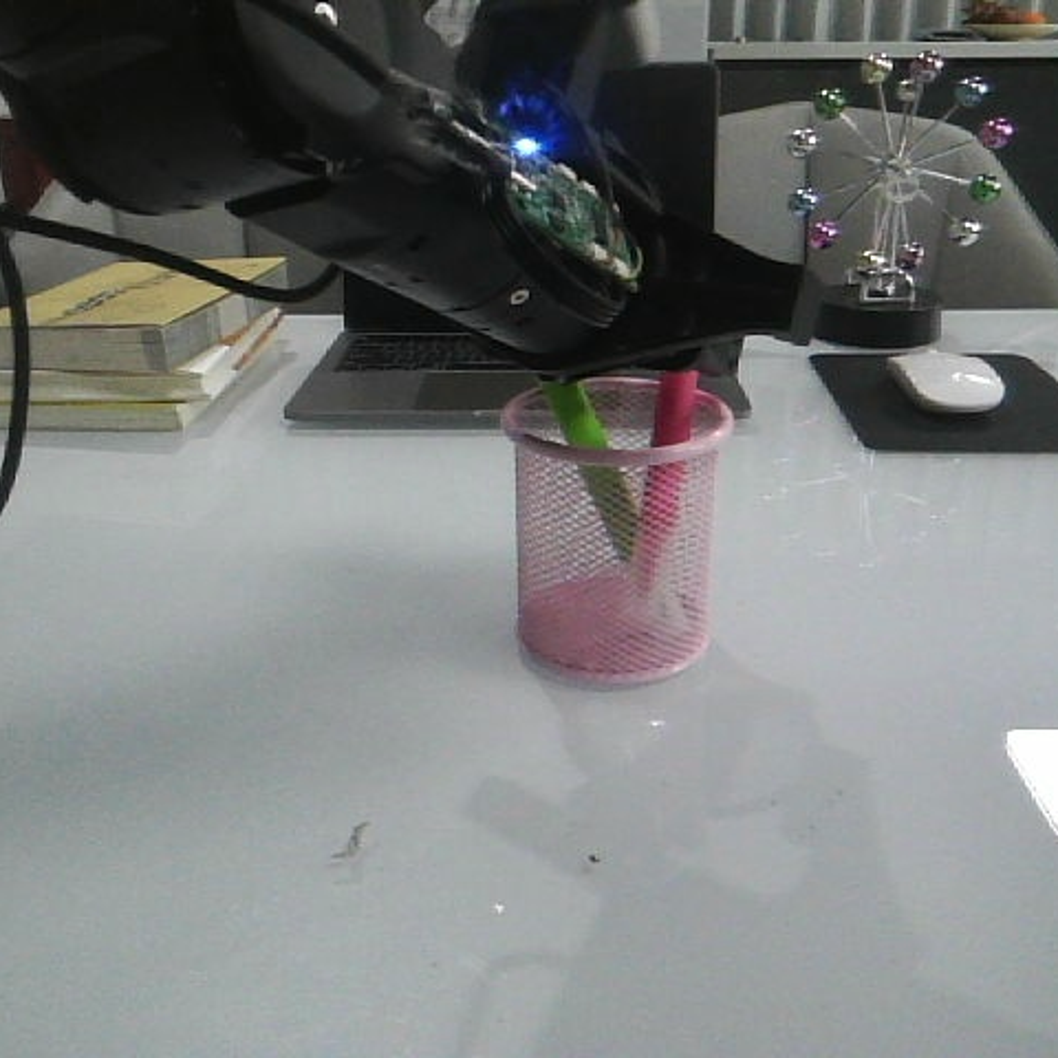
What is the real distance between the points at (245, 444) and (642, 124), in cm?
40.9
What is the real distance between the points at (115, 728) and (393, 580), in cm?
14.8
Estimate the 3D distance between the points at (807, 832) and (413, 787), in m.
0.13
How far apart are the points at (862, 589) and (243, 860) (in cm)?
29.7
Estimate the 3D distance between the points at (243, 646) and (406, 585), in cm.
8.5
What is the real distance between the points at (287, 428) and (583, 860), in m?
0.44
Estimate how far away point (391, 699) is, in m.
0.42
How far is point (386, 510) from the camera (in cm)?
59.3
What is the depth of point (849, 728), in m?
0.40
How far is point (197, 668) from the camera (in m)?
0.44
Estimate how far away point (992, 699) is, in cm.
41.8
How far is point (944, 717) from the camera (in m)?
0.41
